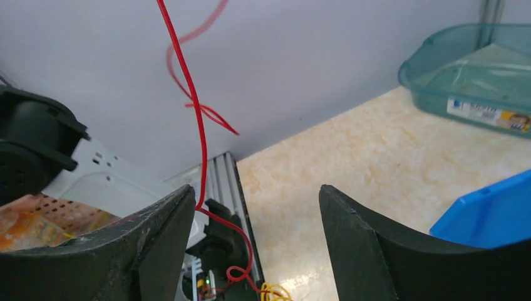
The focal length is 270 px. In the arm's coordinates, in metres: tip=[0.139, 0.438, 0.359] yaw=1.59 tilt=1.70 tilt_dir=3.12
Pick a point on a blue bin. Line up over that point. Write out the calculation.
Blue bin: pixel (485, 222)
Where the gripper would land: below the picture
Gap right in the picture ≈ 0.225 m
Gap up in the picture ≈ 0.111 m
Picture right, in the arm's axes = (cos(yaw), sin(yaw)) = (cos(1.59), sin(1.59)) = (-0.019, 1.000)
Picture up, in the arm's axes = (-sin(yaw), cos(yaw)) = (-1.000, -0.019)
Move = gap right × picture right + gap up × picture up = 0.225 × (-0.019, 1.000) + 0.111 × (-1.000, -0.019) = (-0.115, 0.223) m
Goal = tip + move = (0.139, 0.438) + (-0.115, 0.223) = (0.024, 0.661) m
Length of the move = √((-0.115)² + 0.223²) = 0.251 m
Lined up to begin with (within 0.02 m)? 0.251 ≥ 0.02, so no
